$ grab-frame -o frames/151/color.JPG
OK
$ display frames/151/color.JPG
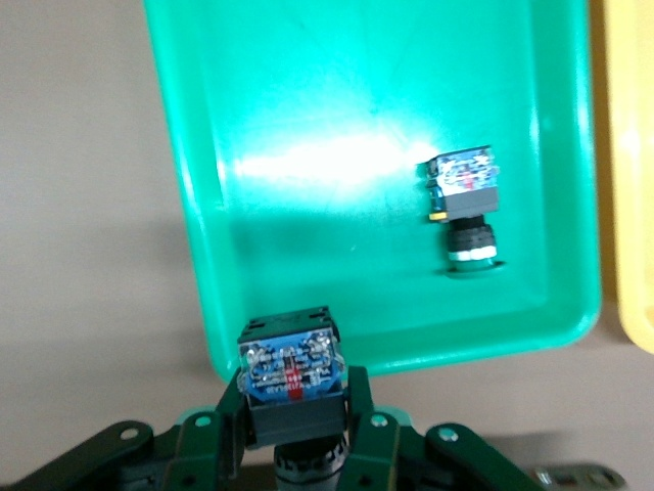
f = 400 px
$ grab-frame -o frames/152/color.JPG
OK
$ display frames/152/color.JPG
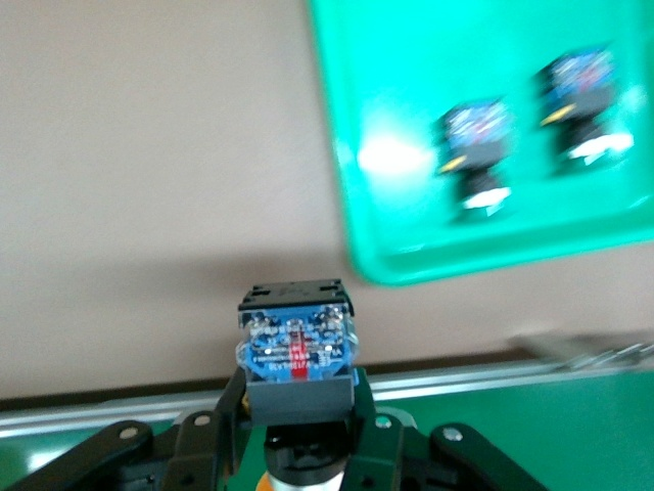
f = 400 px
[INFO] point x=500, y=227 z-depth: 29.2 cm
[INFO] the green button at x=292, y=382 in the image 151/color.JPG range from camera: 13.2 cm
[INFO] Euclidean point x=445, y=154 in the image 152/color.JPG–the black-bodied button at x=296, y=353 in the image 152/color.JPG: 20.9 cm
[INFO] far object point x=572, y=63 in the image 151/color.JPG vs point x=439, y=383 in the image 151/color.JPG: point x=439, y=383 in the image 151/color.JPG
